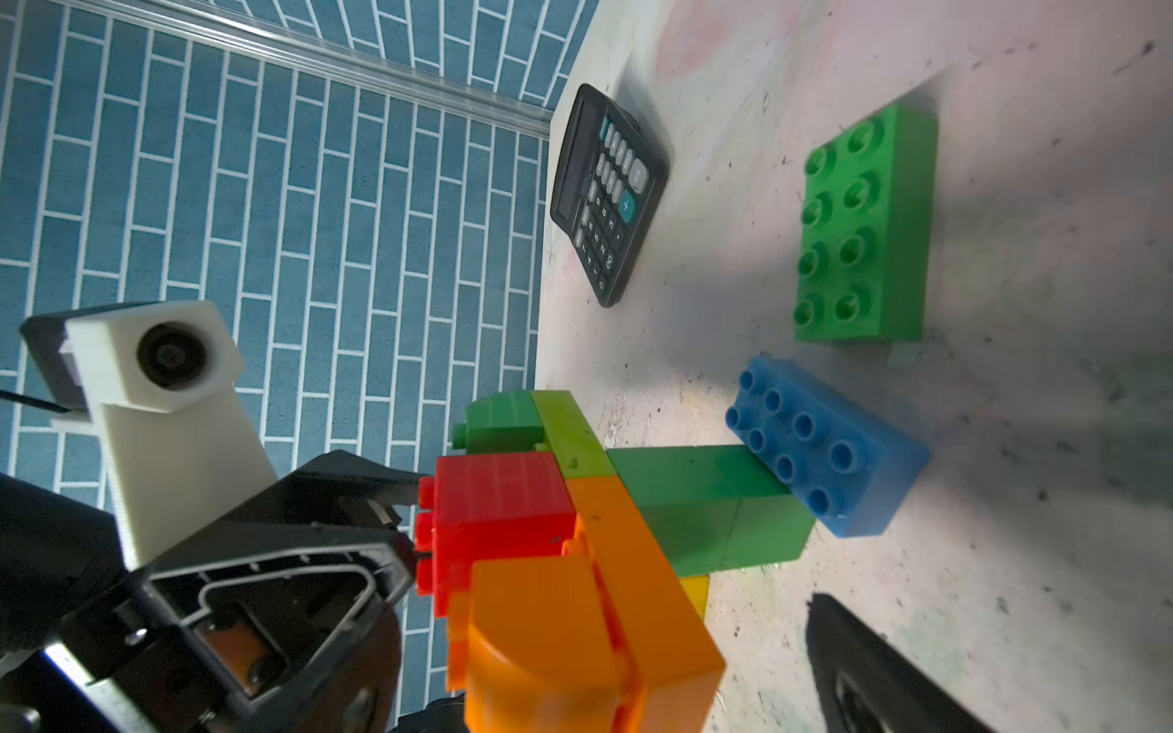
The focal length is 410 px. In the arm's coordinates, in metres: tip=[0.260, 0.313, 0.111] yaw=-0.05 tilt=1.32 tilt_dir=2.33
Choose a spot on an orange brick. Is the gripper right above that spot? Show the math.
Orange brick: pixel (571, 635)
Spot straight below the gripper: (601, 614)
Offset right in the image ≈ 0.009 m, after correcting for the viewing angle (in raw pixels, the point is left of the landing spot)
Offset up in the image ≈ -0.001 m
Image right, in the arm's axes = (cos(yaw), sin(yaw)) = (cos(-0.05), sin(-0.05)) = (0.999, -0.050)
Image up, in the arm's axes = (-sin(yaw), cos(yaw)) = (0.050, 0.999)
Move = offset right × image right + offset up × image up = 0.009 × (0.999, -0.050) + (-0.001) × (0.050, 0.999) = (0.009, -0.001) m
Goal = tip + move = (0.260, 0.313) + (0.009, -0.001) = (0.269, 0.312) m
Distance to move = √(0.009² + (-0.001)²) = 0.009 m
Lined up (within 0.02 m)? 0.009 < 0.02, so yes
